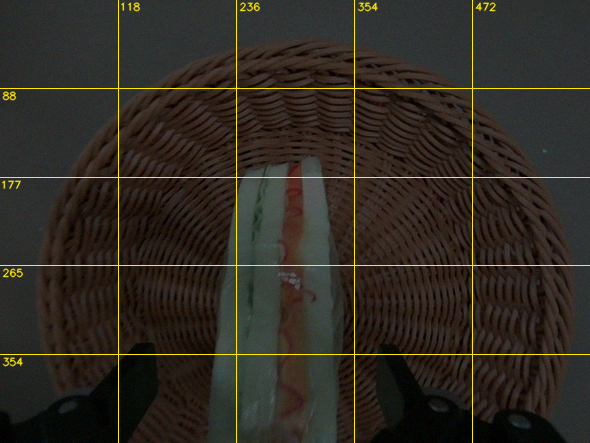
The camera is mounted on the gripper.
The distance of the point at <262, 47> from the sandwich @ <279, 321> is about 13 cm.
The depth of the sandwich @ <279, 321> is 15 cm.
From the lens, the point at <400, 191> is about 23 cm away.
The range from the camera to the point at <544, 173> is 24 cm.
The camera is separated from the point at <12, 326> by 27 cm.
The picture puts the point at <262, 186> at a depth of 20 cm.
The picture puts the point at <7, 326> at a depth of 27 cm.
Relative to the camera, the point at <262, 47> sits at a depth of 19 cm.
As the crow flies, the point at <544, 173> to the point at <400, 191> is 10 cm.
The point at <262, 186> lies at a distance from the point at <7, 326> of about 22 cm.
